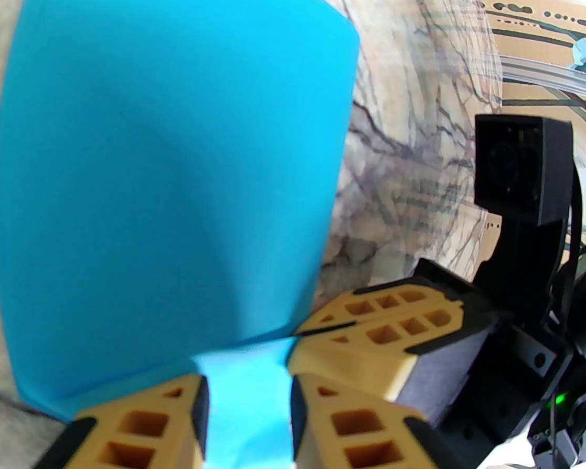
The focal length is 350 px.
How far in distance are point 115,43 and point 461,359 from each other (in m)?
0.13

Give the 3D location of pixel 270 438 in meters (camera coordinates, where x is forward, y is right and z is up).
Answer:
(0.125, -0.007, -0.084)

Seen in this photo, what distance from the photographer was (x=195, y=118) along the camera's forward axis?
68mm

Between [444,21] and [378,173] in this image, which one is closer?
[378,173]

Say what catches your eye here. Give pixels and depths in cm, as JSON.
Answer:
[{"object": "sheet", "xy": [167, 167], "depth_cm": 6.6}]

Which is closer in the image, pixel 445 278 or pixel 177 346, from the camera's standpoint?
pixel 177 346

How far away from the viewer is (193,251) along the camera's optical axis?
0.08 m

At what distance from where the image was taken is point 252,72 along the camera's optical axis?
75 mm

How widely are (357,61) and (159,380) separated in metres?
0.12

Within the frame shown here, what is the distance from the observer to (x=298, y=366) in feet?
0.37

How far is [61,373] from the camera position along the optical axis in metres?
0.06

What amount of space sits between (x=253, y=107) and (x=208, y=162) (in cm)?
1.8

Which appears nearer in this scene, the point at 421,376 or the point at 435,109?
the point at 421,376

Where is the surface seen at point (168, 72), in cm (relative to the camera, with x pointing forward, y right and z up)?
(6.0, -2.4, 3.2)

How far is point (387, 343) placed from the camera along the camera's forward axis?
0.365ft

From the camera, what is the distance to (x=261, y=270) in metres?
0.10

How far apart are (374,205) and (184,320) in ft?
0.31

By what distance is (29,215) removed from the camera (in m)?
0.05
